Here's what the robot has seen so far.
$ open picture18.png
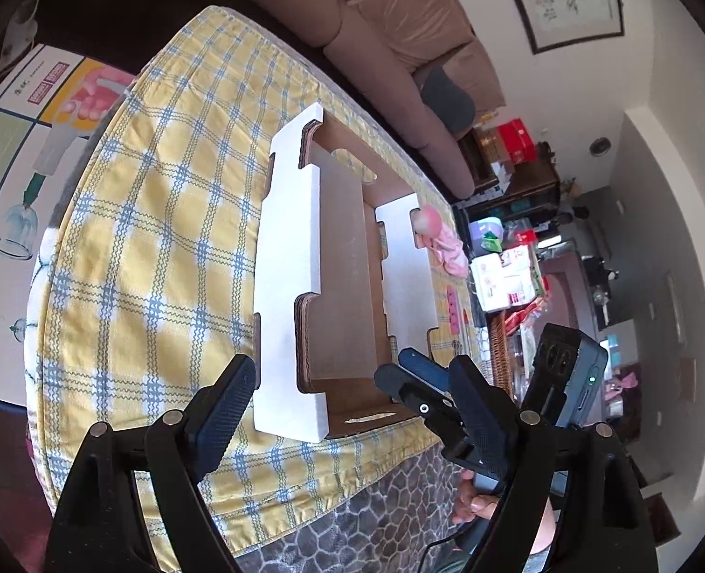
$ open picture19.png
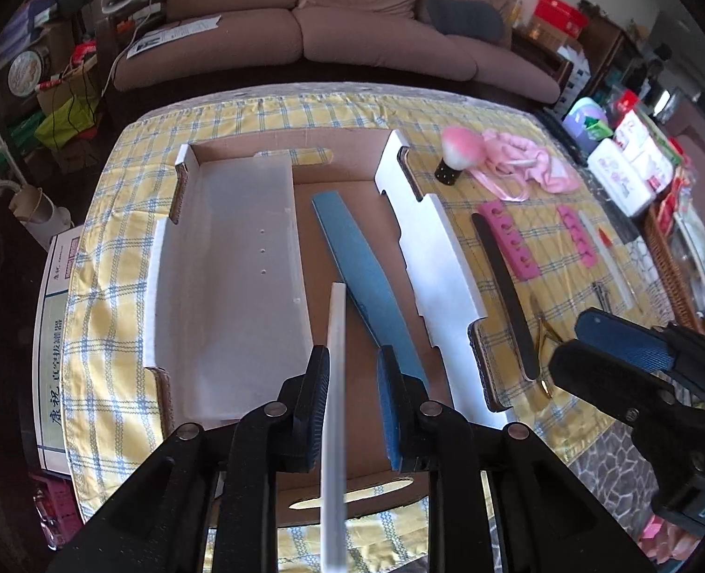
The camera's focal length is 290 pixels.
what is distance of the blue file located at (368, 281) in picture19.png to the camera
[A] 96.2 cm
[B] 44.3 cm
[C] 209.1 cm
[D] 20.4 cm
D
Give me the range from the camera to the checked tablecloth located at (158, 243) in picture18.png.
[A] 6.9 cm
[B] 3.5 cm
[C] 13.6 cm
C
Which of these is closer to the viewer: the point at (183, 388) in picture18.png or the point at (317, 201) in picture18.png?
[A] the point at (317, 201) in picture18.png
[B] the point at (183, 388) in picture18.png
B
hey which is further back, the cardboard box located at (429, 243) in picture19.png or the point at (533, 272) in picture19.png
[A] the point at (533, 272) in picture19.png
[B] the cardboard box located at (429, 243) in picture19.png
A
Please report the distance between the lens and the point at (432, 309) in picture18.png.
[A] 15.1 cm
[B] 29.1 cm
B
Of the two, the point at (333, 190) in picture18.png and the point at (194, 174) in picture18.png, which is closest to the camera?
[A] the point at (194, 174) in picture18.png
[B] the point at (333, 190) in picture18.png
A
